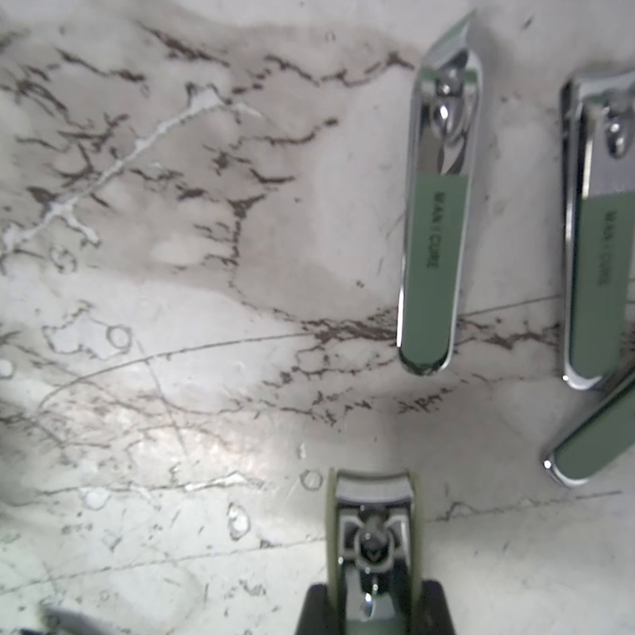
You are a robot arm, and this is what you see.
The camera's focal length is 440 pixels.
* **the clippers at pixel (430, 223) distance from lens:** 8.4 centimeters.
* **the clippers at pixel (430, 223)_width:** 1.2 centimeters.
